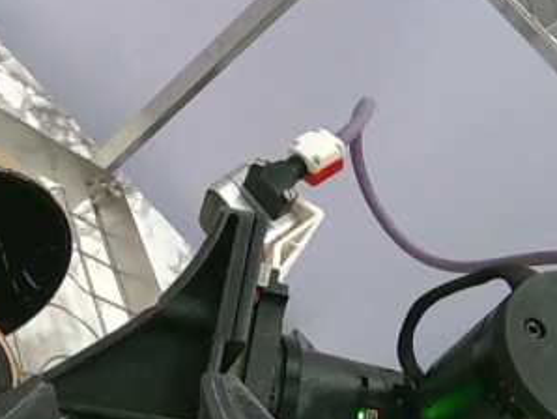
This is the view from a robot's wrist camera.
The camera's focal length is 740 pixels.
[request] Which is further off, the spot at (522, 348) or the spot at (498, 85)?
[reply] spot at (498, 85)
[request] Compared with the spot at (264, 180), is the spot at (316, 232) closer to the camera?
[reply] no
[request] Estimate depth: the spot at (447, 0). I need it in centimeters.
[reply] 78
